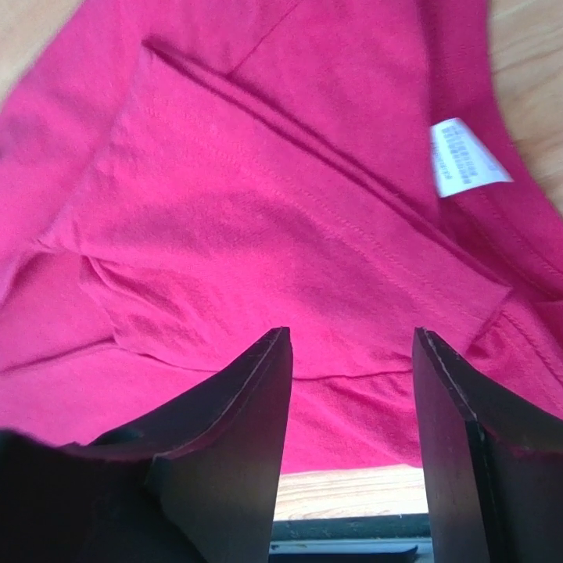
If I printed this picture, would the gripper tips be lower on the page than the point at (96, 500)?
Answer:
No.
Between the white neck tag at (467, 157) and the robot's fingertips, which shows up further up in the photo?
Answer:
In the photo, the white neck tag at (467, 157) appears further up.
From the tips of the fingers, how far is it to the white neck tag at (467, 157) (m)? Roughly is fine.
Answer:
0.08 m in a straight line.
